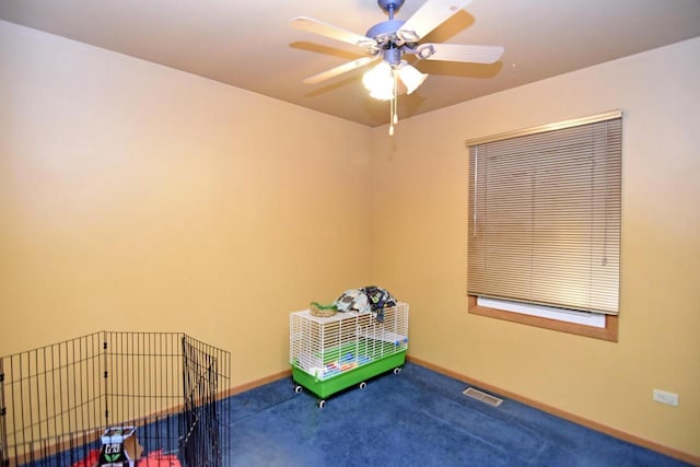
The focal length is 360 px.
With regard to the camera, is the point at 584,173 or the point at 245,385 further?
the point at 245,385

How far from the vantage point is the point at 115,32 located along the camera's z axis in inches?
86.5

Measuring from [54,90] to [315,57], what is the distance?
1649 millimetres

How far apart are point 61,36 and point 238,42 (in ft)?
3.56

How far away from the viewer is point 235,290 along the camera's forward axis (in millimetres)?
3107

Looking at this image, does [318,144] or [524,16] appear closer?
[524,16]

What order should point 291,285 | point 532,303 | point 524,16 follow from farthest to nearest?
point 291,285 → point 532,303 → point 524,16

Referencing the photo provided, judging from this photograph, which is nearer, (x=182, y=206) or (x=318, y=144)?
(x=182, y=206)

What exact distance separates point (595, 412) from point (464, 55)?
8.64ft

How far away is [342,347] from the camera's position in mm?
3221

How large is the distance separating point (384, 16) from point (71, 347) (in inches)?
110

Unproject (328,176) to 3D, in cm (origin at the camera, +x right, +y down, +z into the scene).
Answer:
(-22, -60, 380)

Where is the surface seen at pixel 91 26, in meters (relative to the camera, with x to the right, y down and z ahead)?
(-1.52, -1.22, 2.14)

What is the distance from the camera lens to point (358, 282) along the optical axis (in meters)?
4.12

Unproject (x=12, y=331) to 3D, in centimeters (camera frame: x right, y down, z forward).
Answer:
(-200, 58, 215)

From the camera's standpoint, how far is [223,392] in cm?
299

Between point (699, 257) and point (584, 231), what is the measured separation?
628 mm

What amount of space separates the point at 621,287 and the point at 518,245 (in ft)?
2.44

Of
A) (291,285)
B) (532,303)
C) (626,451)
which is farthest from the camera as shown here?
(291,285)

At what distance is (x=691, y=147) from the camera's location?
88.7 inches

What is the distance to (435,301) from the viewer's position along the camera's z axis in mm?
3629

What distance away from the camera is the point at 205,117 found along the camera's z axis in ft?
9.49

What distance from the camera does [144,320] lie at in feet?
8.68
